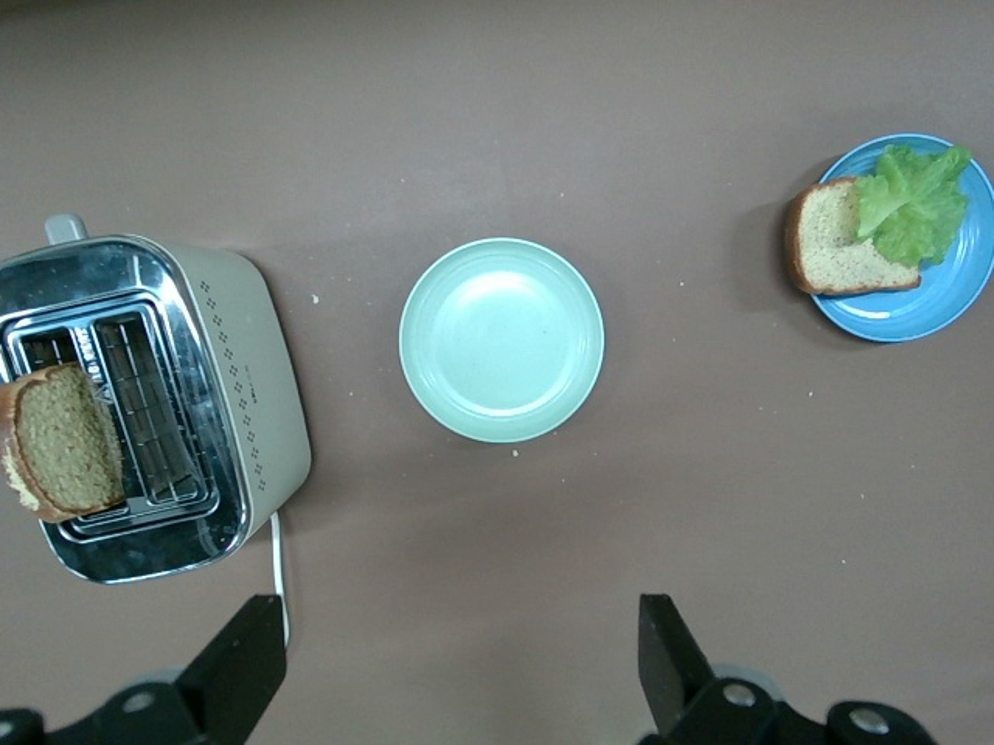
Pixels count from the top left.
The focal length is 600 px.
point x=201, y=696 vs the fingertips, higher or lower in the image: Lower.
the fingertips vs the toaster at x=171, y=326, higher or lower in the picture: Lower.
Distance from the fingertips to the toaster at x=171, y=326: 350 mm.
